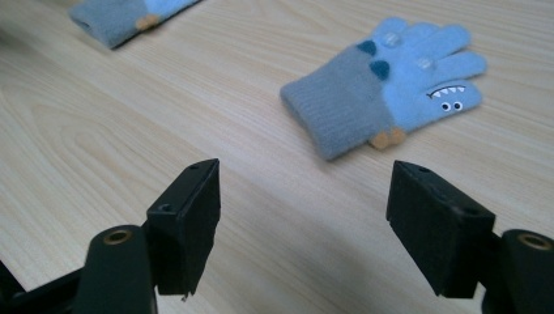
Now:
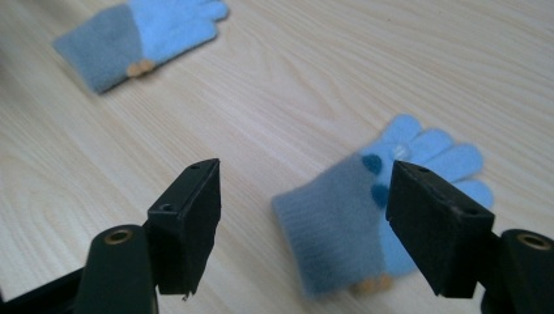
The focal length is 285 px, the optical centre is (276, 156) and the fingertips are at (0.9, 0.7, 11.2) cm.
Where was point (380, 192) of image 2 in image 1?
[378, 66]
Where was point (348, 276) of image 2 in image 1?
[361, 131]
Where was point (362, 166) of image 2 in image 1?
[358, 51]
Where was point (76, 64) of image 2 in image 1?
[91, 22]
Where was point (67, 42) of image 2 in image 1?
[81, 7]
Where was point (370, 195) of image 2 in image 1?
[369, 70]
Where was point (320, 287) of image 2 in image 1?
[336, 144]
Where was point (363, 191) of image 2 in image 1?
[363, 69]
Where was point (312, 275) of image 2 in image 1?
[328, 137]
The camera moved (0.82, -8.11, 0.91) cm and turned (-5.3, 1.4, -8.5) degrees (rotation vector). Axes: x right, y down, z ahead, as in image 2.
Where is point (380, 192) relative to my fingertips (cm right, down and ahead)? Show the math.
Same point in image 1: (378, 66)
Lens distortion: small
Without the rotation = (378, 66) rotated by (5.3, -1.4, 8.5) degrees = (388, 53)
Parallax in y = 53 - 192 = -139 px
Pixels from centre = 53 - 156 = -103 px
Depth = (focal length · move down - pixels from centre · move ahead) / parallax = (285 · (-8.11) - (-103) · 0.91) / (-139) = (-2311.35 - (-93.73)) / (-139) = -2217.62 / (-139) = 16.0 cm
Right of the camera = (x - centre x) · depth / focal length = (380 - 276) · 16.0 / 285 = 5.8 cm
Down from the camera = (y - centre y) · depth / focal length = (192 - 156) · 16.0 / 285 = 2.0 cm
Offset = (right, down, depth) - fingertips = (5.8, 2.0, 16.0) - (0.9, 0.7, 11.2) = (4.9, 1.3, 4.8) cm
Between the fingers? no
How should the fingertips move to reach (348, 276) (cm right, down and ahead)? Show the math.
Same point in image 1: (361, 131)
Lens distortion: small
Without the rotation = (361, 131) rotated by (5.3, -1.4, 8.5) degrees = (359, 117)
Parallax in y = 117 - 276 = -159 px
Pixels from centre = 117 - 156 = -39 px
Depth = (focal length · move down - pixels from centre · move ahead) / parallax = (285 · (-8.11) - (-39) · 0.91) / (-159) = (-2311.35 - (-35.49)) / (-159) = -2275.86 / (-159) = 14.3 cm
Right of the camera = (x - centre x) · depth / focal length = (348 - 276) · 14.3 / 285 = 3.6 cm
Down from the camera = (y - centre y) · depth / focal length = (276 - 156) · 14.3 / 285 = 6.0 cm
Offset = (right, down, depth) - fingertips = (3.6, 6.0, 14.3) - (0.9, 0.7, 11.2) = (2.7, 5.3, 3.1) cm
Between the fingers? no
